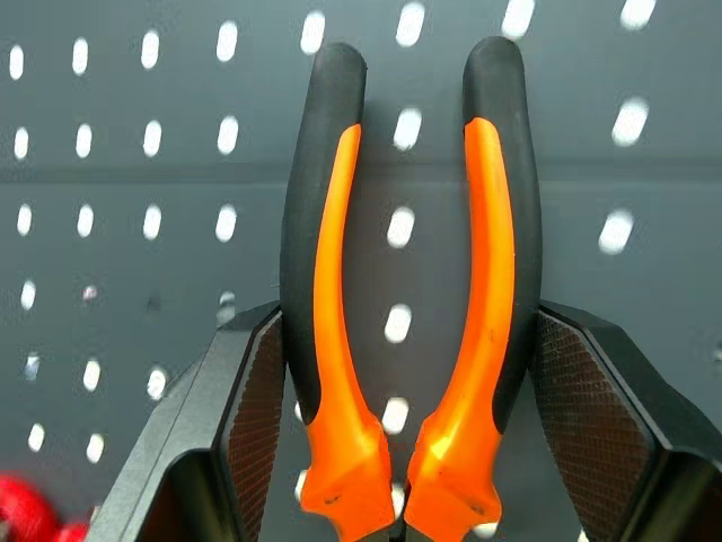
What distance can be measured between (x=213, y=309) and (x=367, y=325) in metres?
0.041

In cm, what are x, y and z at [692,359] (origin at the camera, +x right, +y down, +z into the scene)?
(7.1, 1.8, 9.1)

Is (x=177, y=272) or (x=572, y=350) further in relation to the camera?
(x=177, y=272)

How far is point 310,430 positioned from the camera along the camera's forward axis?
0.088 metres

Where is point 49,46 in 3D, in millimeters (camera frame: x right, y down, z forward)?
(-89, -65, 126)

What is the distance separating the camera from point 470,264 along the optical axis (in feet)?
0.330

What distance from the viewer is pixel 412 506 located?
0.087 metres

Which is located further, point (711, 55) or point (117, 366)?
point (117, 366)

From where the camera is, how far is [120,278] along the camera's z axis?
0.122 metres

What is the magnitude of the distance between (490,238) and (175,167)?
0.083 m

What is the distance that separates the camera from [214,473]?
0.060 meters

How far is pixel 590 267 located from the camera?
9.5 cm

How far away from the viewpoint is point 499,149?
0.277ft

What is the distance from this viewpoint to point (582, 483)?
0.073 meters

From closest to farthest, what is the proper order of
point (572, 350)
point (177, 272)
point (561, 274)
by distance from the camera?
point (572, 350), point (561, 274), point (177, 272)

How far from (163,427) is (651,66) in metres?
0.117

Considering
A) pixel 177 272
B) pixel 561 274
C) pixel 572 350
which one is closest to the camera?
pixel 572 350

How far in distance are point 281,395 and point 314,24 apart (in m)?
0.088

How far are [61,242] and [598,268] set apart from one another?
0.465ft

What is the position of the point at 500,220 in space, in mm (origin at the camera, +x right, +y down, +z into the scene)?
(27, -10, 83)

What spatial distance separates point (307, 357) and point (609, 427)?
52 millimetres

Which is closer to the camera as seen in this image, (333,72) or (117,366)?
(333,72)

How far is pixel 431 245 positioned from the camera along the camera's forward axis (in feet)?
0.337
